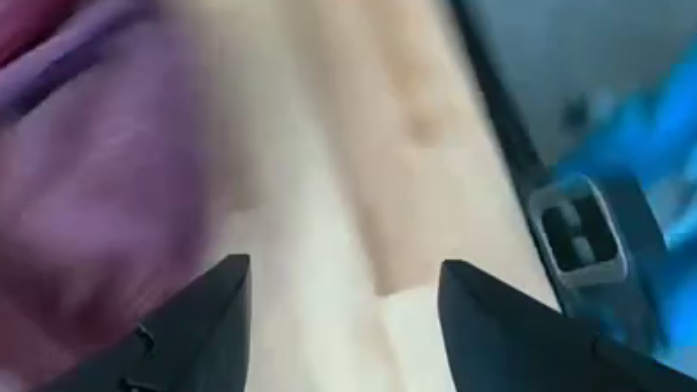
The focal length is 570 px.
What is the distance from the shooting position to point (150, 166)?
24.5 centimetres

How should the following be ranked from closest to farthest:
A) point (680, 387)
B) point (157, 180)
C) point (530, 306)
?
1. point (680, 387)
2. point (530, 306)
3. point (157, 180)

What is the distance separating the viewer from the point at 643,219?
0.269 metres

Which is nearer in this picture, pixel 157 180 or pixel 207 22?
pixel 157 180

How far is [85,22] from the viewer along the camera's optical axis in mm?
240

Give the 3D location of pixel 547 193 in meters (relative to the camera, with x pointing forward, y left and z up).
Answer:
(0.303, -0.102, 0.001)

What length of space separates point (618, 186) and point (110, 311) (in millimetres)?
233

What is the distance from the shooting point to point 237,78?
29.0 cm

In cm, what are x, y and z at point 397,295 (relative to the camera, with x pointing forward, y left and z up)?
(28.0, -2.3, -4.8)

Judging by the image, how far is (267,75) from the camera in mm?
295

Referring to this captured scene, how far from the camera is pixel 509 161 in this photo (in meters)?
0.321

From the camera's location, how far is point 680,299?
266 millimetres

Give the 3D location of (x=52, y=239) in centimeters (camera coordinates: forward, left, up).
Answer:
(22.8, 12.3, -1.8)

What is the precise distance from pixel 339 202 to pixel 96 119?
0.393 ft

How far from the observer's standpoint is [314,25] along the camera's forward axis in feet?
1.024

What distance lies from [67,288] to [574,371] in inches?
8.37

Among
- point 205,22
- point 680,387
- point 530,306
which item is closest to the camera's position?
point 680,387

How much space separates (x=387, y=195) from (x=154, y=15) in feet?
0.464

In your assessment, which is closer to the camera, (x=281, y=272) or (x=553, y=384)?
(x=553, y=384)

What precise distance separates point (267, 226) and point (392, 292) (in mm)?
68

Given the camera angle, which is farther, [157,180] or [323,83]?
[323,83]

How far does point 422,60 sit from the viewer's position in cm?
32.5

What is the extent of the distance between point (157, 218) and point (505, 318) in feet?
0.627
